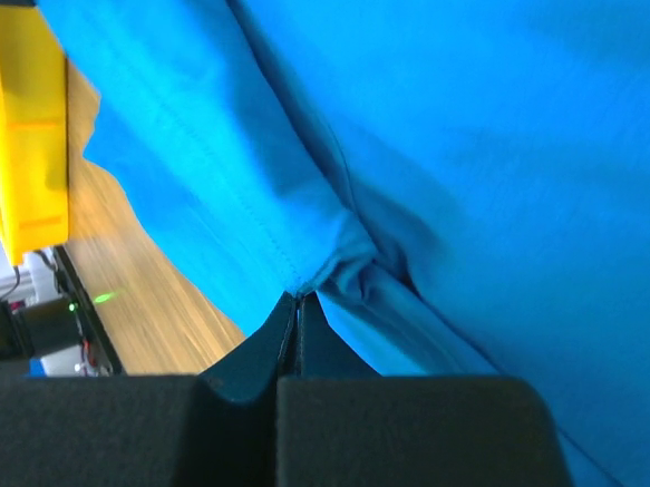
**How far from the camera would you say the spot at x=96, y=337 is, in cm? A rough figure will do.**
around 49 cm

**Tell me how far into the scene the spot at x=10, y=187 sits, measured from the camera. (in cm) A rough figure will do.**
around 40 cm

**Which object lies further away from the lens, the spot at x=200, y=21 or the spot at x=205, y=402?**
the spot at x=200, y=21

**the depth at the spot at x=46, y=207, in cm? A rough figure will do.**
around 46 cm

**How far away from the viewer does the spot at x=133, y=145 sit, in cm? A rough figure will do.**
around 27 cm

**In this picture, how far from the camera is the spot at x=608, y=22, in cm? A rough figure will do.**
around 9 cm

